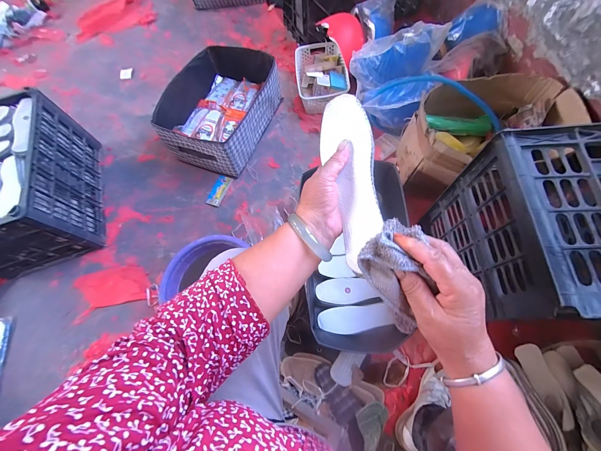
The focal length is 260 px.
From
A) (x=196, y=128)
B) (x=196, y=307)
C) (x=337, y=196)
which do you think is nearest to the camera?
(x=196, y=307)

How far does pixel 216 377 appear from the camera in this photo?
0.902 ft

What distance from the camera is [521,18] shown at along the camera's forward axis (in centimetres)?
80.9

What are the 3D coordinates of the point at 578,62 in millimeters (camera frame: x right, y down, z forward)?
(712, -419, 666)

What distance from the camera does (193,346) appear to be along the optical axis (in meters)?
0.251

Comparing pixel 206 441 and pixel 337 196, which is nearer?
pixel 206 441

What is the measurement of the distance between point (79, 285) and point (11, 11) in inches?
63.80

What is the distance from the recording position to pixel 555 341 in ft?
2.226

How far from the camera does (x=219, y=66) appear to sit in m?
1.040

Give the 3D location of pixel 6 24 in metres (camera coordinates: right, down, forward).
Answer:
(-1.565, -1.072, 1.383)

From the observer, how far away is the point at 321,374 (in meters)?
0.684

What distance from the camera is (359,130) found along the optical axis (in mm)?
323

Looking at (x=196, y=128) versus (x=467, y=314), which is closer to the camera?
(x=467, y=314)

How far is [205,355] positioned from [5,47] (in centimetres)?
218.2

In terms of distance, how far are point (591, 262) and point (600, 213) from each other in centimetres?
7.3

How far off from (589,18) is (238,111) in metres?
1.004

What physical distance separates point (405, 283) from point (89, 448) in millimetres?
263

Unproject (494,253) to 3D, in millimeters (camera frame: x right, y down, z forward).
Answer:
(331, 48, 444)

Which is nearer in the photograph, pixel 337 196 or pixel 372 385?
pixel 337 196

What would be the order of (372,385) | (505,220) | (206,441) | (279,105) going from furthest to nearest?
(279,105), (372,385), (505,220), (206,441)

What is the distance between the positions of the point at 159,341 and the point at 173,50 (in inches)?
61.87

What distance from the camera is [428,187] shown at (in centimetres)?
88.1

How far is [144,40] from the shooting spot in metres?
1.324
